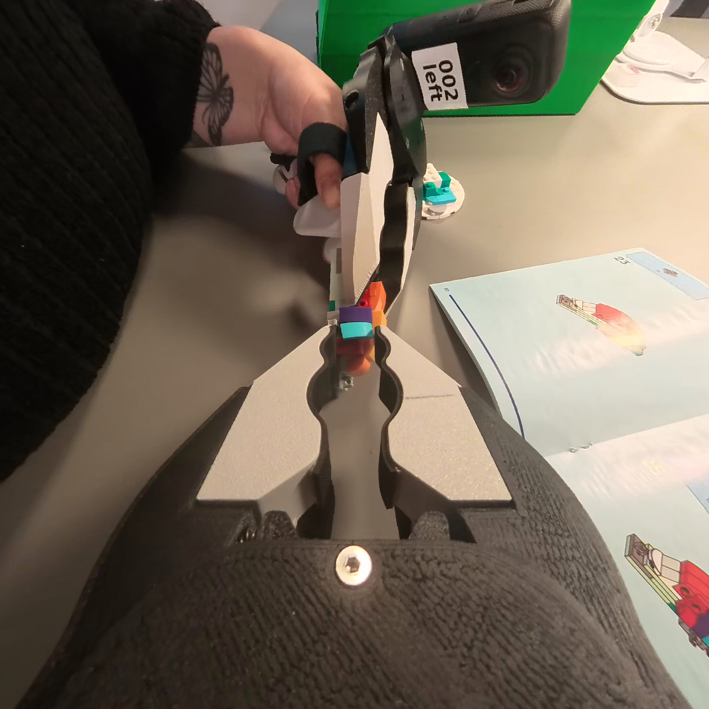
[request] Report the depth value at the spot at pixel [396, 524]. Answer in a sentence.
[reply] From where the picture was taken, the spot at pixel [396, 524] is about 142 mm away.
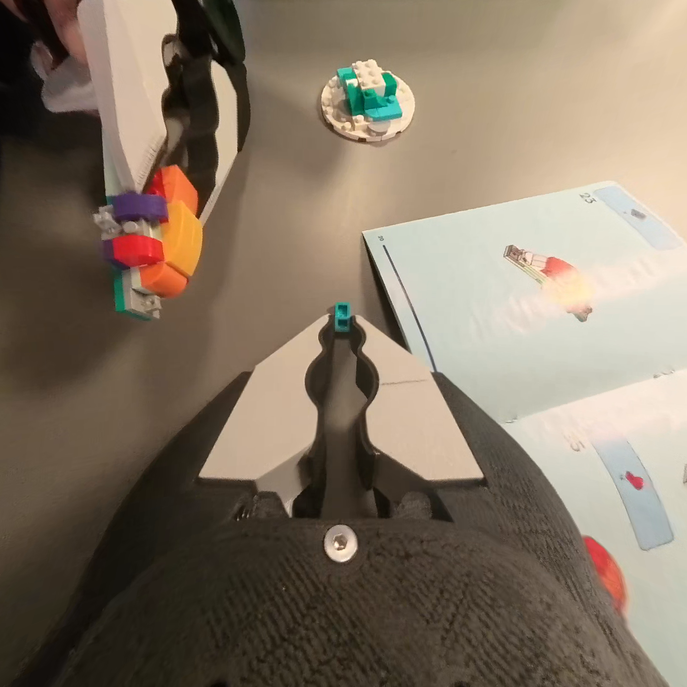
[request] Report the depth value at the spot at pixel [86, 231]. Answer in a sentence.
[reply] From where the picture was taken, the spot at pixel [86, 231] is about 164 mm away.
